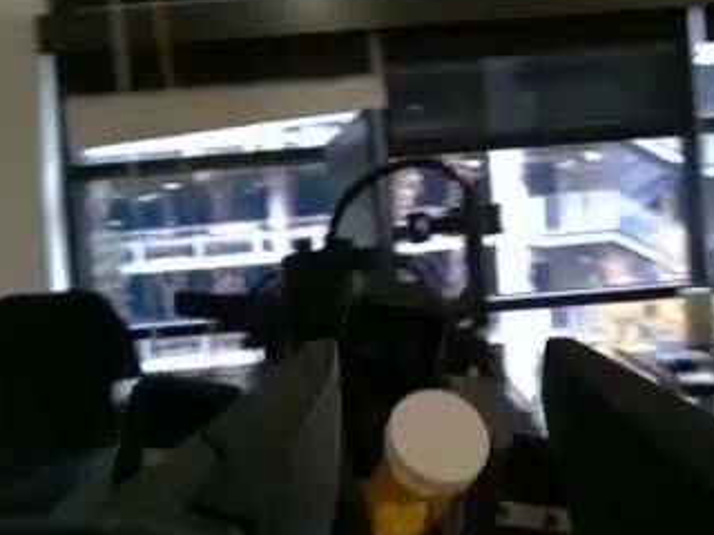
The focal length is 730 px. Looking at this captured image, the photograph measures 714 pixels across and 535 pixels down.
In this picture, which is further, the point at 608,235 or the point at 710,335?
the point at 608,235

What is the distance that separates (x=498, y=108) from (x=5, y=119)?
240.7 centimetres

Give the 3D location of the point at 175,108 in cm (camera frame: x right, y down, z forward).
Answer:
(-92.5, -81.7, 369.2)

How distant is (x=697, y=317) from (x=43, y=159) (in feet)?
9.885

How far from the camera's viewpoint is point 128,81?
3.674m

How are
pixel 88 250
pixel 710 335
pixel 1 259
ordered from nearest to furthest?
pixel 710 335
pixel 1 259
pixel 88 250

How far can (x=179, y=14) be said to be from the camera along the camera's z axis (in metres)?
3.575

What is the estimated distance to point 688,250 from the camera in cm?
367.8

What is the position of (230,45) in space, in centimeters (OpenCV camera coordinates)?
(-63.7, -113.0, 365.0)

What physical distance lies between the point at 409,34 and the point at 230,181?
1178 millimetres

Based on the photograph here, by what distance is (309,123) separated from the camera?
369.2cm

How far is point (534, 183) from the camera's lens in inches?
144.29

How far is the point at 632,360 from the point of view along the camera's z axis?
2.636 metres

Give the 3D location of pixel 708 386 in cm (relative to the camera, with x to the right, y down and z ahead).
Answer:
(105.7, 35.8, 213.2)

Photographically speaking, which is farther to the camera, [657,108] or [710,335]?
[657,108]

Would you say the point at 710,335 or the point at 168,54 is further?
the point at 168,54

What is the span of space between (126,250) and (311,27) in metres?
1.475

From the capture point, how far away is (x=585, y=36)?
3.583m

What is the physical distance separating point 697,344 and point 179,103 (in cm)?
266.2

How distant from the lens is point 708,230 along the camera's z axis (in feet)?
12.024

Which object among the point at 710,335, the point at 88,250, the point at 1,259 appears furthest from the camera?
the point at 88,250

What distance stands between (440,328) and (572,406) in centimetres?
20.2

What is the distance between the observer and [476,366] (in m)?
0.322
